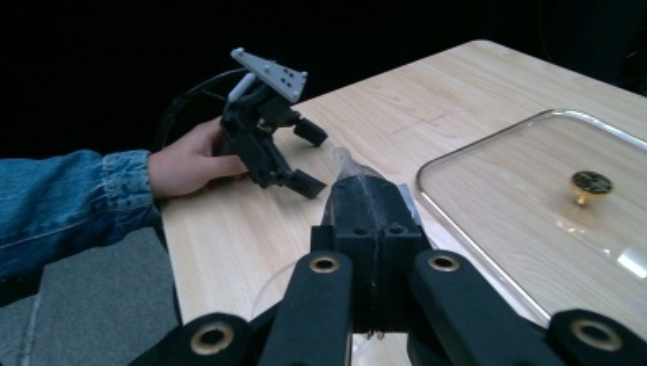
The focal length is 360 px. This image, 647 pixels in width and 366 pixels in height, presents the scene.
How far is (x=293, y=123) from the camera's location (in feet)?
1.429

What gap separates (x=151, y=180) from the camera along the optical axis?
15.31 inches

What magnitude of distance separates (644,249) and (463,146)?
0.193 metres

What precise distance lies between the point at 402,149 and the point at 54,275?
140.0 centimetres

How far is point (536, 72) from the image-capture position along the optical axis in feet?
1.720

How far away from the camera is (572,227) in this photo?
1.036 ft

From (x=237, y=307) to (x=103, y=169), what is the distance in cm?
21.0

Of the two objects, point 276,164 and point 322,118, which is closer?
point 276,164

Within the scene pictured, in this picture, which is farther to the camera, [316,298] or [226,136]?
[226,136]

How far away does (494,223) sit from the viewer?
33.2 cm

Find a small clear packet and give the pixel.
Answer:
(350, 165)

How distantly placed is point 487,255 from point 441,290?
27.6 cm

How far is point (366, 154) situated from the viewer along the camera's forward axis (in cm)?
43.8

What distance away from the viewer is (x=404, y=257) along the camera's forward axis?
3.11 inches

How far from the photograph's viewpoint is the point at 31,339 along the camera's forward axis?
1102 mm

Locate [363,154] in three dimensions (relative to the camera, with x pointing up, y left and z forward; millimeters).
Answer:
(35, -50, 439)

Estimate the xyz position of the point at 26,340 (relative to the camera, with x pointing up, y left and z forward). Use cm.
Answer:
(-48.1, 90.3, 110.2)

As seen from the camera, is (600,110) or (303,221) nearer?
(303,221)
